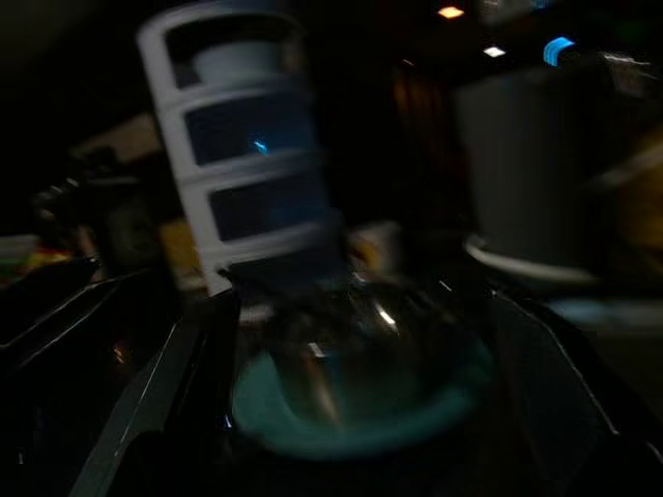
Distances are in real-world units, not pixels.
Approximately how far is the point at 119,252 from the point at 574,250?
0.741 meters

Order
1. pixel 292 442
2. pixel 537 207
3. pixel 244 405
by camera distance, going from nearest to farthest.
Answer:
pixel 292 442
pixel 244 405
pixel 537 207

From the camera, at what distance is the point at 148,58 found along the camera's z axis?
21.94 inches

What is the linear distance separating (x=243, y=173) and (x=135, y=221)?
36.9 cm

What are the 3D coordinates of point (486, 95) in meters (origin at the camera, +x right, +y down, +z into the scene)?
(0.164, -0.155, 0.442)

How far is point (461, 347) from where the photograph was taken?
33.6 cm

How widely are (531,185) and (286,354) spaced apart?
1.030 feet

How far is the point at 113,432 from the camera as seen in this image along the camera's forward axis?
64 millimetres

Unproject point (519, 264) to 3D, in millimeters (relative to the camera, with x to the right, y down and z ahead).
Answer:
(196, 22, 435)

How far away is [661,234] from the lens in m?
0.442

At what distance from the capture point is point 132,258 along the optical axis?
2.634 ft

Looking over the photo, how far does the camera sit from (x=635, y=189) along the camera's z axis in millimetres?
448

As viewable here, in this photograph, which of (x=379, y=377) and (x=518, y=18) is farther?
(x=518, y=18)

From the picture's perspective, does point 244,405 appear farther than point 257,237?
No

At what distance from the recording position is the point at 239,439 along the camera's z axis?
0.975 ft

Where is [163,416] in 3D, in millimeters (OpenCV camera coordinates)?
(-26, 27, 65)

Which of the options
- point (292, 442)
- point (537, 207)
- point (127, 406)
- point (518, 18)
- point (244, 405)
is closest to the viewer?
point (127, 406)

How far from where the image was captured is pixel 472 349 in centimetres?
34.2

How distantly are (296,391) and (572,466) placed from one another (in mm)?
270

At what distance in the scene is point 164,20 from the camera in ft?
1.729

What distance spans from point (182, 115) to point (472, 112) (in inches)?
14.14

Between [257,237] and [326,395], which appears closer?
[326,395]

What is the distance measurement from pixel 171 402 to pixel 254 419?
0.908 feet
